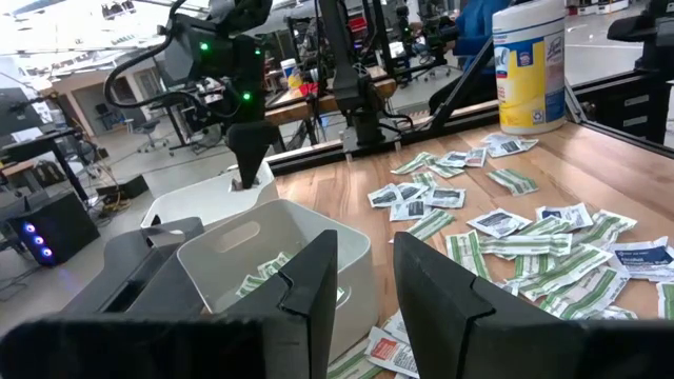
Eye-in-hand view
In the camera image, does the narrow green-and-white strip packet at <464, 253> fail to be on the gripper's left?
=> Yes.
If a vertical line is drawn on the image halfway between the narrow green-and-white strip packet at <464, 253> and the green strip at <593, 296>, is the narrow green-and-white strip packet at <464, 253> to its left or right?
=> Left.
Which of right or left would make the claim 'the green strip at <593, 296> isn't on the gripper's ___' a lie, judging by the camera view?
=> Right.
